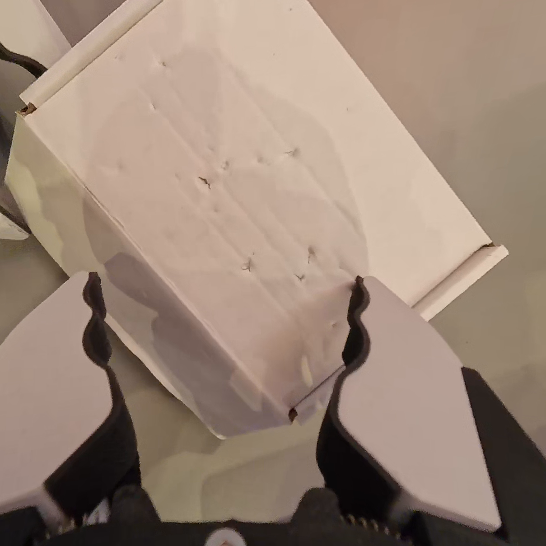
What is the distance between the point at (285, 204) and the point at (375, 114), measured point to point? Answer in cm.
4.8
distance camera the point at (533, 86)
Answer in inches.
8.7
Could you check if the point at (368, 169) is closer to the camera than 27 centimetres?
yes
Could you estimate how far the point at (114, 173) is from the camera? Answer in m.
0.127
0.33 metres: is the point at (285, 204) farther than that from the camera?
no
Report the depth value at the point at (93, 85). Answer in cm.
12.7
